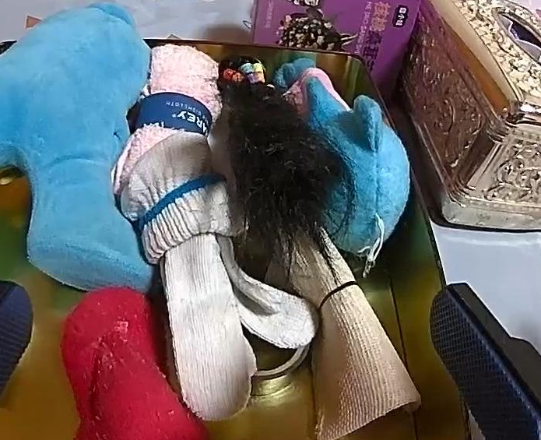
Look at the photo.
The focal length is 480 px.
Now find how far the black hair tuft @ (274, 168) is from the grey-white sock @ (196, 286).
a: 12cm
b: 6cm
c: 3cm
b
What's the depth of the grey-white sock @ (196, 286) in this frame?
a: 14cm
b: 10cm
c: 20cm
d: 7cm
c
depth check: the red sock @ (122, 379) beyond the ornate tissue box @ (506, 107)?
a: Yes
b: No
b
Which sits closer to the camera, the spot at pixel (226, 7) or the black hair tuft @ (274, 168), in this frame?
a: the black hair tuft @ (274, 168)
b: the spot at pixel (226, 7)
a
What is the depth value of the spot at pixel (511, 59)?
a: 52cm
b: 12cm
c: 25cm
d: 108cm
c
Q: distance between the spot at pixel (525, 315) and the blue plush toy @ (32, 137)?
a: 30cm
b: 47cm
a
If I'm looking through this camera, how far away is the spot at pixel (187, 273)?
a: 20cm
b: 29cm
a
